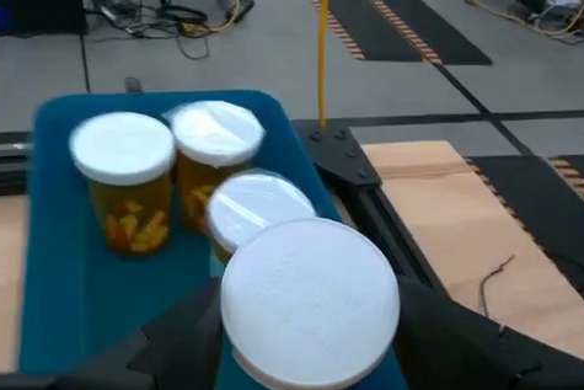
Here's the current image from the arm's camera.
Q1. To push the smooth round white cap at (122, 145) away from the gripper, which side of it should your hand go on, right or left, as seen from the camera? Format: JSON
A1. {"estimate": "right"}

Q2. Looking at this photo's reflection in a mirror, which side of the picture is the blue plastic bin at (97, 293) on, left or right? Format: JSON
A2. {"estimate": "right"}

